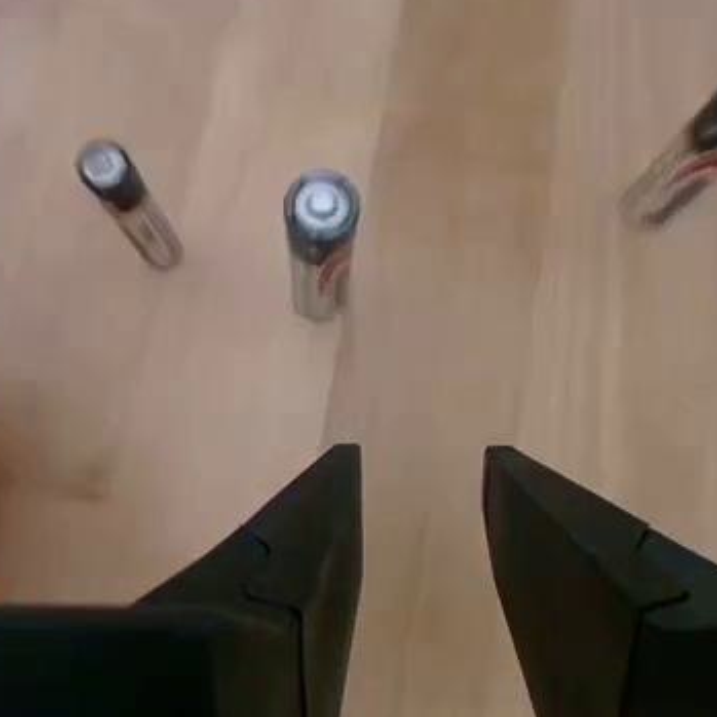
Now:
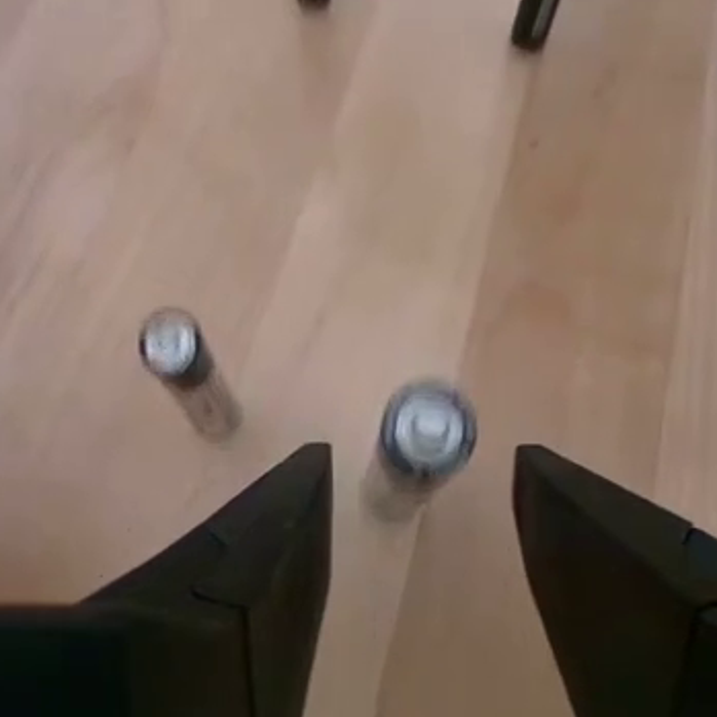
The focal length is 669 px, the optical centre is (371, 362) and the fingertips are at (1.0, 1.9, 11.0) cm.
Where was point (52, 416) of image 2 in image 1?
[18, 263]
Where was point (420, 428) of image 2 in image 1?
[313, 204]
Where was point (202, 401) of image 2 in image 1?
[142, 225]
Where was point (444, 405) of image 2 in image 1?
[333, 188]
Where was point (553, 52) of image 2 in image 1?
out of view
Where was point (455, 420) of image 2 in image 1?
[341, 197]
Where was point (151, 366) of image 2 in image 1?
[89, 184]
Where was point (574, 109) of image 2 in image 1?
out of view
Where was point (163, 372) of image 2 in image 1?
[98, 187]
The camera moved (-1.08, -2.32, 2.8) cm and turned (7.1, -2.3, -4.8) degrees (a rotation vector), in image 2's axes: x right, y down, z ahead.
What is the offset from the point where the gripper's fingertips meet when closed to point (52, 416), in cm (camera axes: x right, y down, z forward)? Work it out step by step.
Match in image 1: (18, 263)
Lens distortion: small
Corrected for the turn = (18, 263) rotated by (-7.1, 2.3, 4.8) degrees = (62, 321)
Disparity in y = 321 - 416 = -95 px
Pixels from centre = 321 - 362 = -41 px
Depth = (focal length * move down - pixels from centre * move ahead) / disparity = (669 * (-2.32) - (-41) * 2.8) / (-95) = (-1552.08 - (-114.8)) / (-95) = -1437.28 / (-95) = 15.1 cm
Right of the camera = (x - centre x) * depth / focal length = (52 - 371) * 15.1 / 669 = -7.2 cm
Down from the camera = (y - centre y) * depth / focal length = (416 - 362) * 15.1 / 669 = 1.2 cm
From the fingertips = (right, down, depth) - fingertips = (-7.2, 1.2, 15.1) - (1.0, 1.9, 11.0) = (-8.2, -0.7, 4.1) cm
Between the fingers? no
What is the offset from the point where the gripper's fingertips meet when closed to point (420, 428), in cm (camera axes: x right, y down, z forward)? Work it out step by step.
Match in image 1: (313, 204)
Lens distortion: small
Corrected for the turn = (313, 204) rotated by (-7.1, 2.3, 4.8) degrees = (351, 287)
Disparity in y = 287 - 428 = -141 px
Pixels from centre = 287 - 362 = -75 px
Depth = (focal length * move down - pixels from centre * move ahead) / disparity = (669 * (-2.32) - (-75) * 2.8) / (-141) = (-1552.08 - (-210)) / (-141) = -1342.08 / (-141) = 9.5 cm
Right of the camera = (x - centre x) * depth / focal length = (420 - 371) * 9.5 / 669 = 0.7 cm
Down from the camera = (y - centre y) * depth / focal length = (428 - 362) * 9.5 / 669 = 0.9 cm
From the fingertips = (right, down, depth) - fingertips = (0.7, 0.9, 9.5) - (1.0, 1.9, 11.0) = (-0.3, -1.0, -1.5) cm
Between the fingers? maybe
